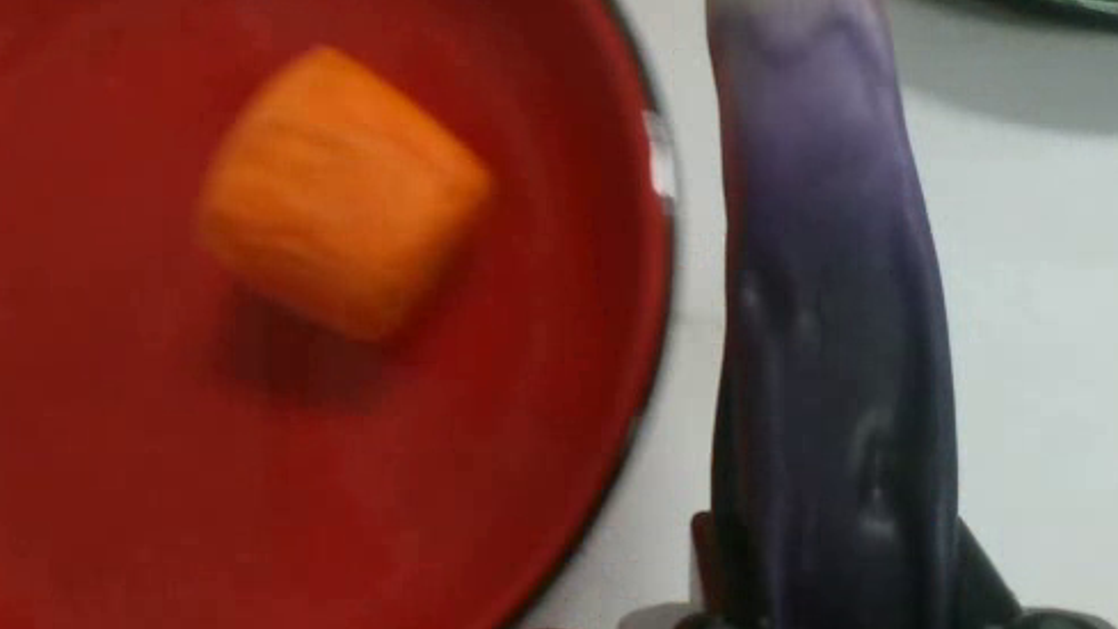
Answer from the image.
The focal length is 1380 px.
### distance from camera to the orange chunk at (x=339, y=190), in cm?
28.8cm

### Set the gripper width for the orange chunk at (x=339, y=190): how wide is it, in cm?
5.2cm

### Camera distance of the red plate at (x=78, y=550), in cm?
32.0cm

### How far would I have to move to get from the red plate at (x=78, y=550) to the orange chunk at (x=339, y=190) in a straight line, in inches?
4.2in

